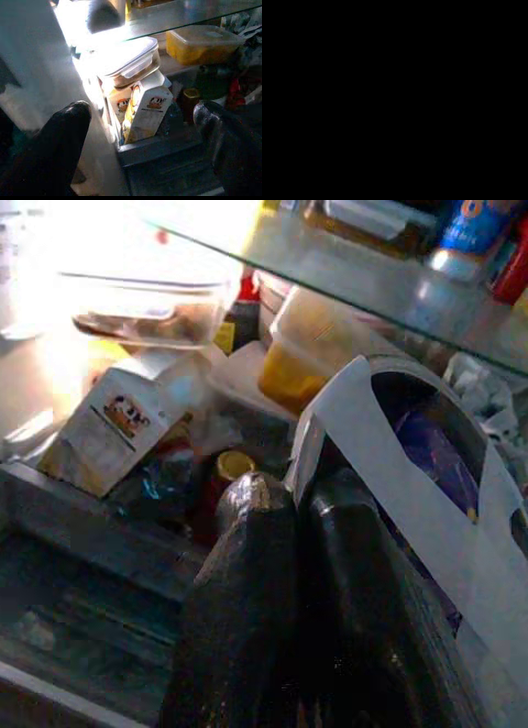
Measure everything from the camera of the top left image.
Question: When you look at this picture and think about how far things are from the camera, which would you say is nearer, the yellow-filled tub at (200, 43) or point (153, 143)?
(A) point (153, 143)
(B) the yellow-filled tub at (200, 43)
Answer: (B) the yellow-filled tub at (200, 43)

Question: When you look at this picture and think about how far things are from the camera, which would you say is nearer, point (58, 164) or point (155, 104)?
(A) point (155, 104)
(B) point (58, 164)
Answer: (B) point (58, 164)

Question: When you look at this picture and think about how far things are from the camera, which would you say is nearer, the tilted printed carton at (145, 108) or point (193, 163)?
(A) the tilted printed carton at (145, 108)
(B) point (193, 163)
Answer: (A) the tilted printed carton at (145, 108)

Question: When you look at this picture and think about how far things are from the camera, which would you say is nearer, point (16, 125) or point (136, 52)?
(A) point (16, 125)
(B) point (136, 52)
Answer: (A) point (16, 125)

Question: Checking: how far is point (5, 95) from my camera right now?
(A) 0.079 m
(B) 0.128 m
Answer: (B) 0.128 m

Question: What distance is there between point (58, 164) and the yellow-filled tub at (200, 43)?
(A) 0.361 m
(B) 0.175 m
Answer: (A) 0.361 m

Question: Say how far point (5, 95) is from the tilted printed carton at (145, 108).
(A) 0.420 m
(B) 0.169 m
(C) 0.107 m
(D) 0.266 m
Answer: (D) 0.266 m

